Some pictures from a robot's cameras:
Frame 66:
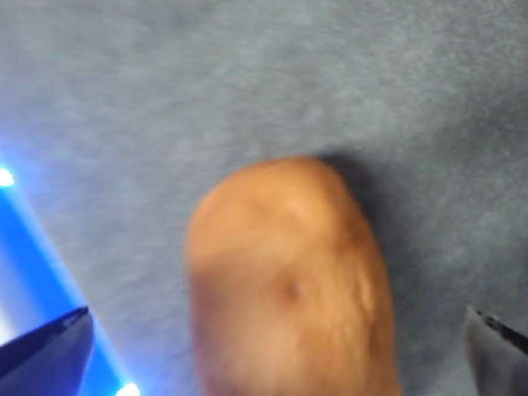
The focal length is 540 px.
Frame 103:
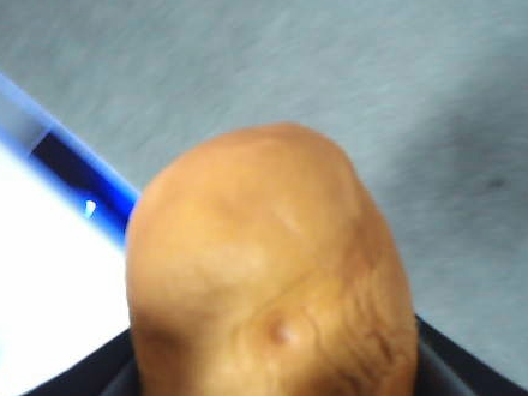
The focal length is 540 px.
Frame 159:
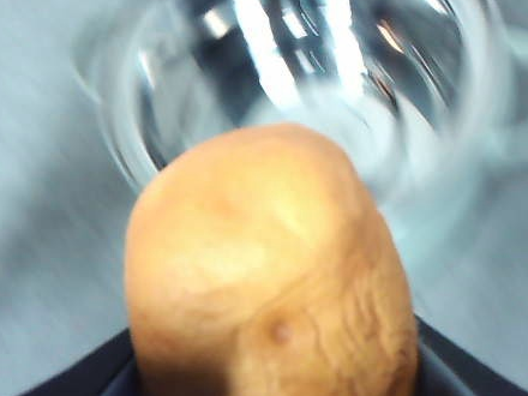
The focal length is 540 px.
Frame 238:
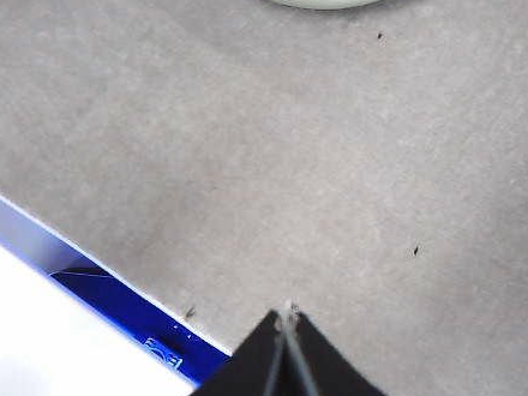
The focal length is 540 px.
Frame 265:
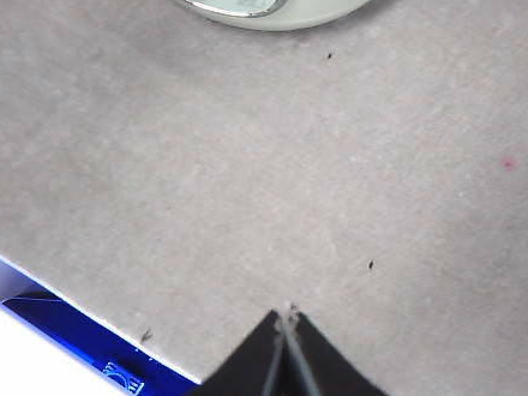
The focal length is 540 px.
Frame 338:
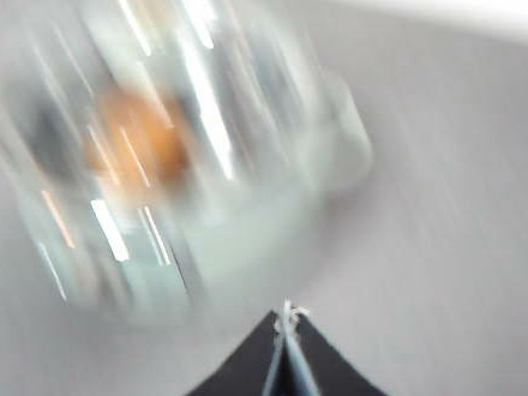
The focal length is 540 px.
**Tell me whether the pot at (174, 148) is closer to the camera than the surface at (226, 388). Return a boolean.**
false

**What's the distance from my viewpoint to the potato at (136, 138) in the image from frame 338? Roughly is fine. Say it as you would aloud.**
forty-six centimetres

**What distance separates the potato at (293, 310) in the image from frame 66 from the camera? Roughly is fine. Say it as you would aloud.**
fourteen centimetres

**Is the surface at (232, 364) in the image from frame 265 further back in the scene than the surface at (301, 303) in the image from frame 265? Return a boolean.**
false

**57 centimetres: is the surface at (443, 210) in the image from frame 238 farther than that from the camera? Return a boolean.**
false

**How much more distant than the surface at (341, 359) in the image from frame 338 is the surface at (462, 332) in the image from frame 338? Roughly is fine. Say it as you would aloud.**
thirty-two centimetres

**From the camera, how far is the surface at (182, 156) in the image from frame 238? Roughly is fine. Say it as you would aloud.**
forty centimetres

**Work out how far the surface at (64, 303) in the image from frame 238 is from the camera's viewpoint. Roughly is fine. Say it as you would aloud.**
thirty-seven centimetres

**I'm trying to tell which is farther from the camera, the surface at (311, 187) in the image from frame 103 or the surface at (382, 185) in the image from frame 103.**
the surface at (382, 185) in the image from frame 103

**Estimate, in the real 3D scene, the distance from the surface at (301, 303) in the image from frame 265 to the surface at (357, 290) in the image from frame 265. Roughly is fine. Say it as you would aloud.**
four centimetres

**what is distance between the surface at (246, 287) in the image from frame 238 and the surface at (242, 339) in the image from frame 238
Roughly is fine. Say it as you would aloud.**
four centimetres

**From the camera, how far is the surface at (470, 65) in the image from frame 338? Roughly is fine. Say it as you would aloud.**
sixty-six centimetres

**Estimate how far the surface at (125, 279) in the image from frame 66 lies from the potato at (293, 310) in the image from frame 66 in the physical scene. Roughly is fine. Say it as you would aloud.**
eight centimetres

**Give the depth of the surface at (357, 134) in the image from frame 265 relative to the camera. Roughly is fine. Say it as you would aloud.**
forty-one centimetres

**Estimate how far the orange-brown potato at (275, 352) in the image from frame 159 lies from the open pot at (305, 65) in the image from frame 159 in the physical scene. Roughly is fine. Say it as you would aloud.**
thirty-five centimetres

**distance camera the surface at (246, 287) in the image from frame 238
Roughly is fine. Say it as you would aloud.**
thirty-eight centimetres

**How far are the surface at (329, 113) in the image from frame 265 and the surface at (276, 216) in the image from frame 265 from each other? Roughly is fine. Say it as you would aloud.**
nine centimetres

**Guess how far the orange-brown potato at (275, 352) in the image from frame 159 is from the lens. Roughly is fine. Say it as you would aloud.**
nine centimetres

